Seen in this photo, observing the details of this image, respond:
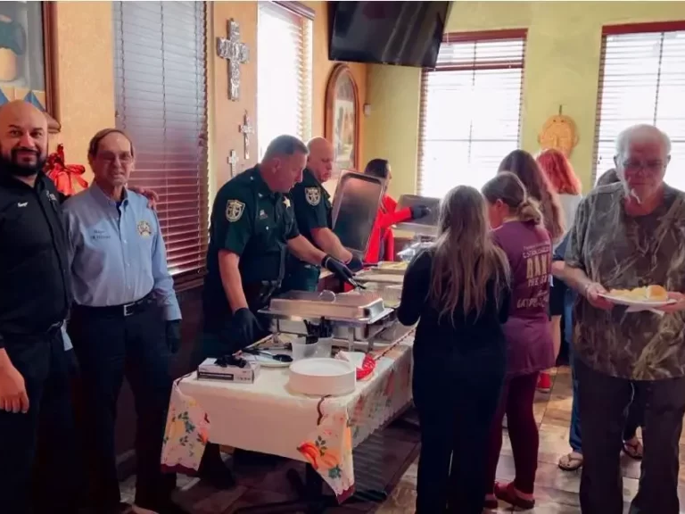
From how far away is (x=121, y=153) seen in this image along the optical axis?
232 cm

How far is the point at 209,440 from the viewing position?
6.78 ft

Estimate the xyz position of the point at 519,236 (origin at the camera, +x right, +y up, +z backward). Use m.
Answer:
(0.63, 0.07, -2.45)

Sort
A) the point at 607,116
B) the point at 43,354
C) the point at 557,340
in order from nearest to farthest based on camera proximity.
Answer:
the point at 43,354 < the point at 557,340 < the point at 607,116

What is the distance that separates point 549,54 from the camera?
5089mm

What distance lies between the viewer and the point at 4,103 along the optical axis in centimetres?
211

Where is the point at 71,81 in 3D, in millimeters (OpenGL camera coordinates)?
(-1004, 650, -2518)

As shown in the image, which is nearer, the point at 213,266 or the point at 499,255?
the point at 499,255

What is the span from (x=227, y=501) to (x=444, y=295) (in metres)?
1.32

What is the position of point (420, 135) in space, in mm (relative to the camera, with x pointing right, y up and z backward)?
(633, 990, -5593)

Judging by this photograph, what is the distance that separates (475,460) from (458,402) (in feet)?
0.76

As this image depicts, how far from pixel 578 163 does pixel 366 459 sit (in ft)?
9.88

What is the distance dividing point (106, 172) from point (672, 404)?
197 centimetres

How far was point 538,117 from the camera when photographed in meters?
5.18

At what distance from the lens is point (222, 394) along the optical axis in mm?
2025

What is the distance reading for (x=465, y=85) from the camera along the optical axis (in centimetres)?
543

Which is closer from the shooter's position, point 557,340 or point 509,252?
point 509,252

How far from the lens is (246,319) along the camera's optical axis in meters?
2.38

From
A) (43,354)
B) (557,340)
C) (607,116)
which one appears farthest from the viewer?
(607,116)

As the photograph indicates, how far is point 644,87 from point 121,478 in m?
4.31

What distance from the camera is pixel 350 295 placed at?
98.1 inches

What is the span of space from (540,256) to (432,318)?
573 mm
